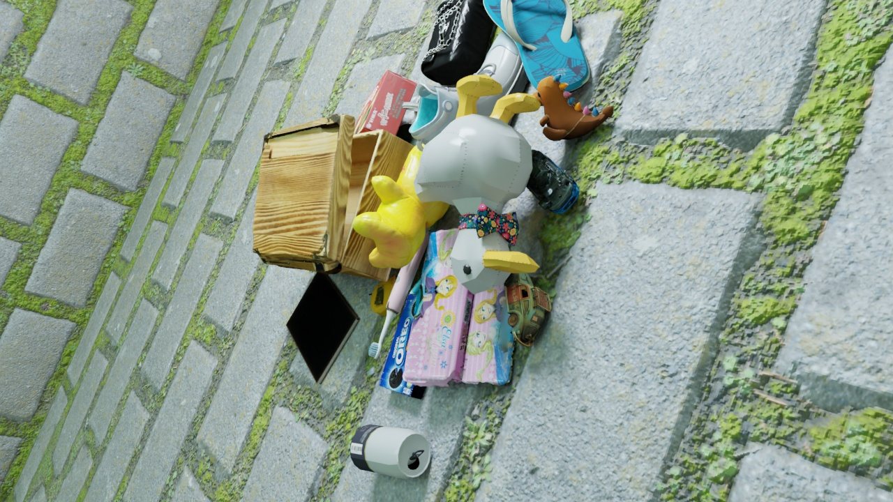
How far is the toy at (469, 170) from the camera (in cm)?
83.1
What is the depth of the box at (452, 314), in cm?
88.4
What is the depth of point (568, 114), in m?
0.813
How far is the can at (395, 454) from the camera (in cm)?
88.5
